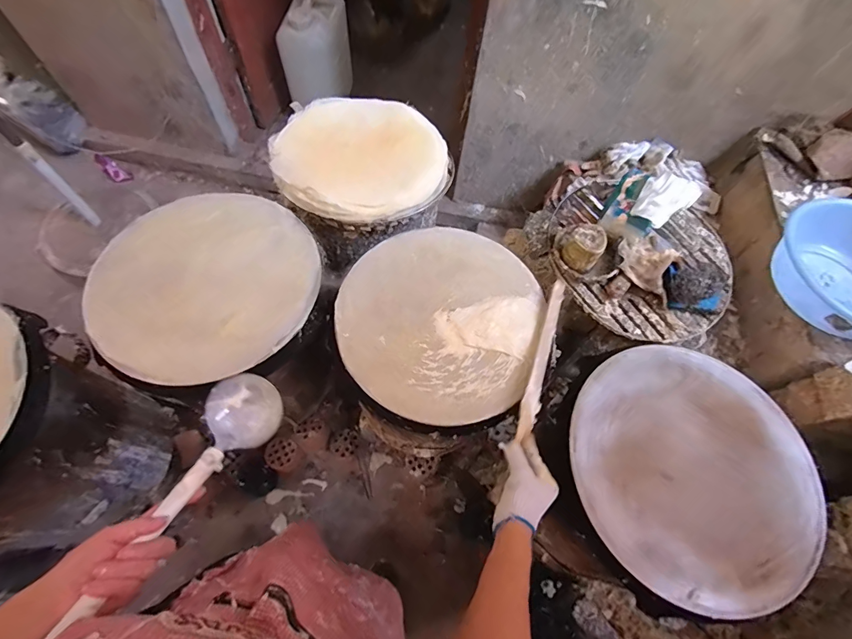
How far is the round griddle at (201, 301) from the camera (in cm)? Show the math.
Endpoints: (83, 289), (320, 289)
Real size ≈ 42.5 cm
Size in the image = 320 − 83 = 237 px
Focal length ≈ 410 px
Distance = focal length × real size / size in the image = 410 × 42.5 / 237 = 73.5 cm
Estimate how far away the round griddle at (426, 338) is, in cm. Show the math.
Endpoints: (333, 318), (540, 318)
Real size ≈ 36.7 cm
Size in the image = 540 − 333 = 207 px
Distance = focal length × real size / size in the image = 410 × 36.7 / 207 = 72.7 cm
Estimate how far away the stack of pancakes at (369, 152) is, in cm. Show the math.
Endpoints: (268, 163), (449, 162)
Real size ≈ 41.5 cm
Size in the image = √((449 − 268)² + (163 − 162)²) = 181 px
Distance = focal length × real size / size in the image = 410 × 41.5 / 181 = 94.0 cm
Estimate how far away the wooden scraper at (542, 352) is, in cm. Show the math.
Endpoints: (556, 279), (522, 440)
Real size ≈ 27.9 cm
Size in the image = √((556 − 522)² + (440 − 279)²) = 165 px
Distance = focal length × real size / size in the image = 410 × 27.9 / 165 = 69.3 cm
